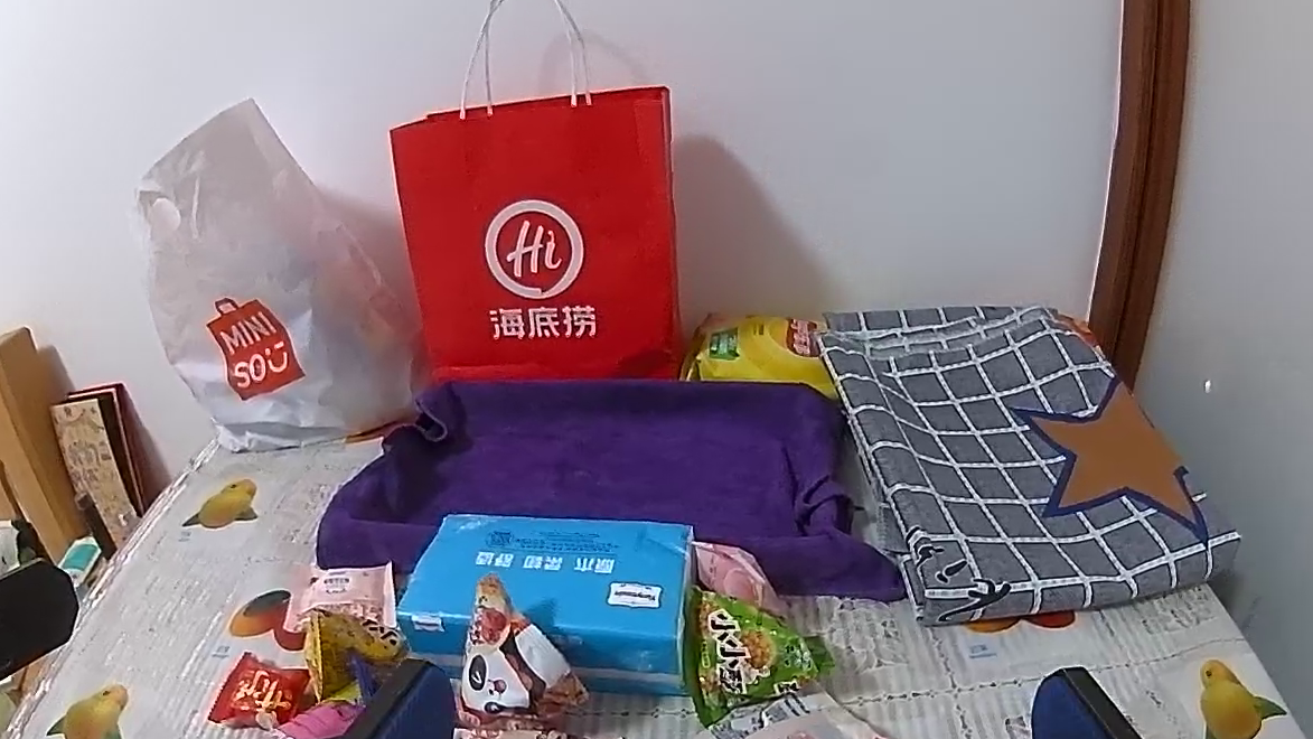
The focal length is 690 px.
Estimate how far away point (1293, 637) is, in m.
0.433
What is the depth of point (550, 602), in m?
0.337
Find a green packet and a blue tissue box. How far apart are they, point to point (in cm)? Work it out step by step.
Green packet: pixel (749, 657), depth ≈ 33.8 cm
Blue tissue box: pixel (606, 587), depth ≈ 34.5 cm
Offset in the image plane ≈ 8.1 cm
Depth offset = 34.5 - 33.8 = 0.7 cm
Straight-line distance = √(offset in the image plane² + depth offset²) = √(8.1² + 0.7²) = 8.1 cm
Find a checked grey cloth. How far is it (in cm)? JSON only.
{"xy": [966, 480], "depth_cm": 47.5}
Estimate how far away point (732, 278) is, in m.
0.671
